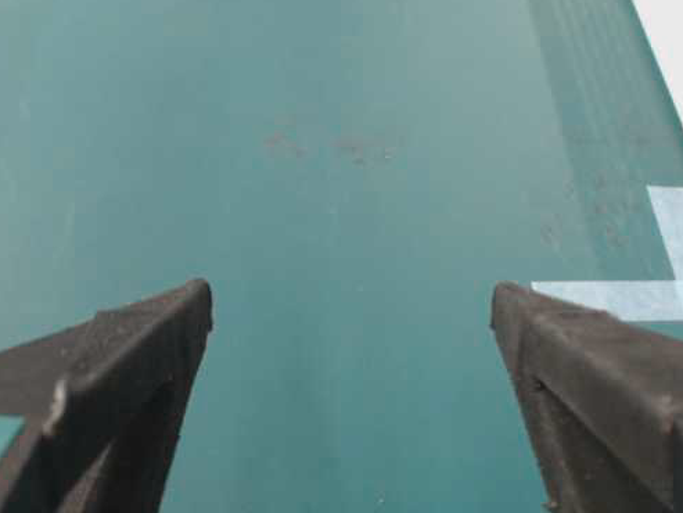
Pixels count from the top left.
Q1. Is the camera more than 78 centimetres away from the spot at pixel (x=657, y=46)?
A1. no

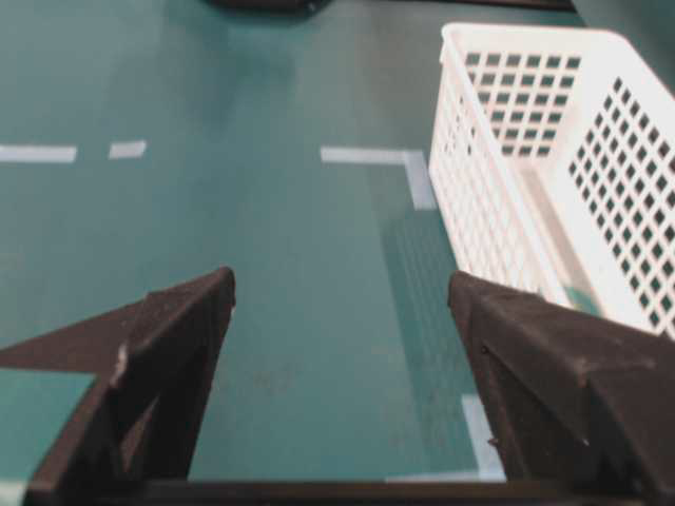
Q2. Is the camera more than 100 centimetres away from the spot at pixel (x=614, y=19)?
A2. no

